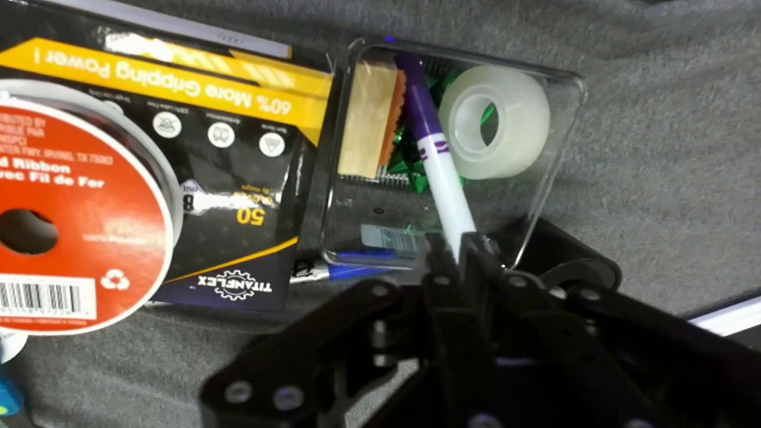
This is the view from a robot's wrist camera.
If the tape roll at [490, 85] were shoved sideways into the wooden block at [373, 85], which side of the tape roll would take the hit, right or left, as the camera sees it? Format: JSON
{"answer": "left"}
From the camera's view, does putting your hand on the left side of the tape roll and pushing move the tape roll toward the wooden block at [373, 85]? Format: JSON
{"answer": "no"}
